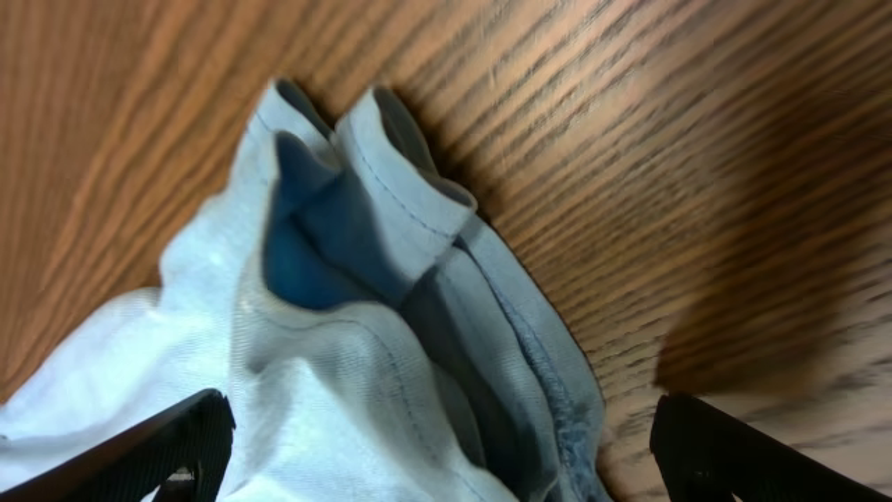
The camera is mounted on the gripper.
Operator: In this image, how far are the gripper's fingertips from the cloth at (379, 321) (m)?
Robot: roughly 0.024 meters
